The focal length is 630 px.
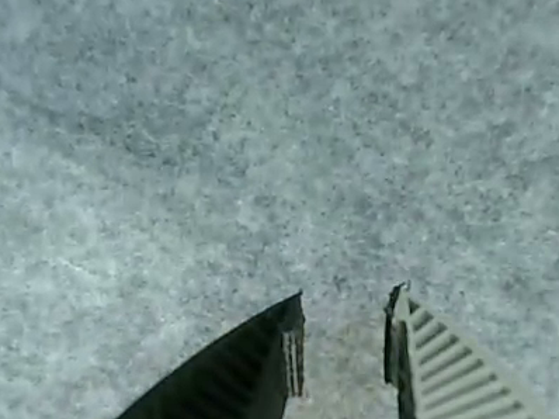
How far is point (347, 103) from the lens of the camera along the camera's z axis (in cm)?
11.8

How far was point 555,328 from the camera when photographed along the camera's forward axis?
0.13 m

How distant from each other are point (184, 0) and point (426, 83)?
0.150 feet

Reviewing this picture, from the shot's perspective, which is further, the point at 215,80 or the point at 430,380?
the point at 215,80

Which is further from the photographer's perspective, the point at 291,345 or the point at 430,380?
the point at 291,345

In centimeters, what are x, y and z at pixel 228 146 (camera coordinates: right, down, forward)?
(-1.0, -1.2, 12.2)

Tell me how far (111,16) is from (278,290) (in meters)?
0.06

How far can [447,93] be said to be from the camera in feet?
0.38

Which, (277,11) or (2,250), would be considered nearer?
(277,11)

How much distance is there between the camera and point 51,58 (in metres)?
0.12

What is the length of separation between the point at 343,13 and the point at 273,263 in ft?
0.17

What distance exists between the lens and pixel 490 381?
94 millimetres

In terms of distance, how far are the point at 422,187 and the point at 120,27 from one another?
0.207 feet

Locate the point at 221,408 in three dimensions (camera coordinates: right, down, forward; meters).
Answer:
(-0.009, 0.031, 0.098)

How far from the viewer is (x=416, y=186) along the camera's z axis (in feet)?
0.40

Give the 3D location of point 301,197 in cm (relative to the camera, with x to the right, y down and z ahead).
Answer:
(0.4, -0.2, 12.4)

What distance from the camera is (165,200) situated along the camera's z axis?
12.7 centimetres

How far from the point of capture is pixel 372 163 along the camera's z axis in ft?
0.40

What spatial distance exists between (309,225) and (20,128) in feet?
0.19

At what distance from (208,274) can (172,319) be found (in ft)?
0.04

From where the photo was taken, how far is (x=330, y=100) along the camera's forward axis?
11.8 cm
